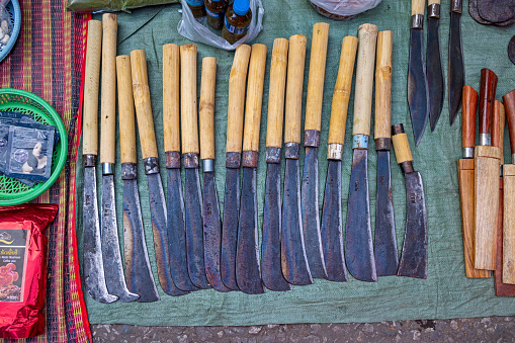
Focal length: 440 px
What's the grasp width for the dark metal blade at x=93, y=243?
3 centimeters

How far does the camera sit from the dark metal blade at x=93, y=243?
78 centimeters

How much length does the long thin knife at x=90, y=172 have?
50 centimeters

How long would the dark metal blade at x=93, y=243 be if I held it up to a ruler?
24 centimeters

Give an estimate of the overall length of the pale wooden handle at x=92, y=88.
24 centimeters

